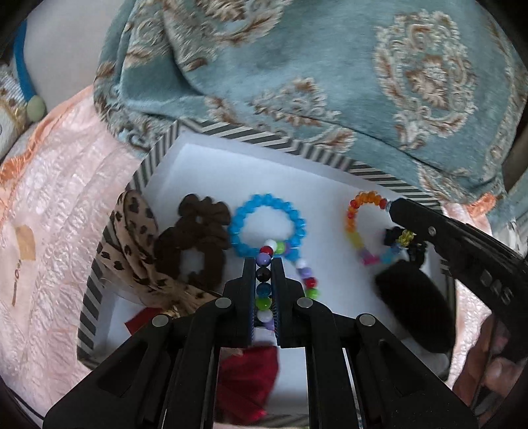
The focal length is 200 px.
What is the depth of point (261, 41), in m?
0.175
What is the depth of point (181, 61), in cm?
18.0
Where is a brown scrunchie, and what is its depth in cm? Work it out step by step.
Pixel: (198, 228)
Endpoints: (163, 231), (228, 248)
Size in the image = sqrt((228 - 163)**2 + (248 - 231)**2) = 67 px
Physical size ~ 4.9 cm
Depth = focal length * physical size / size in the image = 200 * 4.9 / 67 = 14.6 cm
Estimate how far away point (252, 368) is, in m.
0.109
